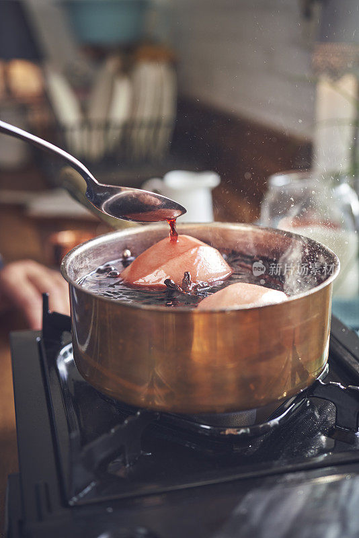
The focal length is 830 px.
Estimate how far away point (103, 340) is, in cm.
49.2
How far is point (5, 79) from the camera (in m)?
2.031
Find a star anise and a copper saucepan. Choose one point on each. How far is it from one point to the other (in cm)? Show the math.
Star anise: pixel (187, 285), depth ≈ 54.2 cm
Copper saucepan: pixel (204, 337), depth ≈ 46.5 cm
Gap across the image ≈ 2.9 cm
Depth gap = 54.2 − 46.5 = 7.7 cm
Straight-line distance = √(gap across the image² + depth gap²) = √(2.9² + 7.7²) = 8.2 cm
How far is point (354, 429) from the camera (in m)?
0.502
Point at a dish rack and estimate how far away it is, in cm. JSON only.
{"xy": [115, 141], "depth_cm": 160.8}
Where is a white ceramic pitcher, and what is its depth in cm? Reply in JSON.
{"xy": [188, 192], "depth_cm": 95.6}
